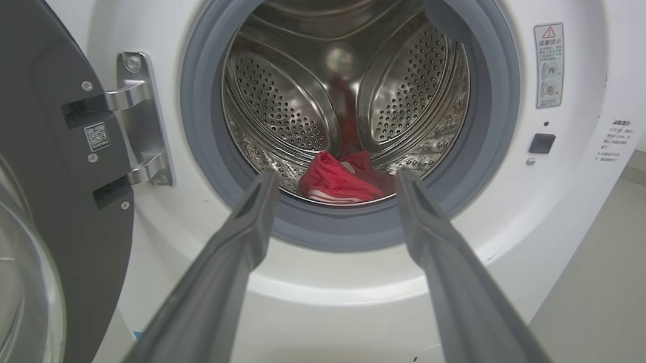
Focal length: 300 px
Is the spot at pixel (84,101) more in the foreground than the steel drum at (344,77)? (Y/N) Y
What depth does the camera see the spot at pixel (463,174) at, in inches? 13.5
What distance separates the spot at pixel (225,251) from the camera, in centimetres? 8.1
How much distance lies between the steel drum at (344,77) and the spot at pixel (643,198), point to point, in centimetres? 129.6
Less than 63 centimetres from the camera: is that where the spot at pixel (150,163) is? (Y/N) Y
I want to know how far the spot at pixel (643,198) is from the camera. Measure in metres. 1.049
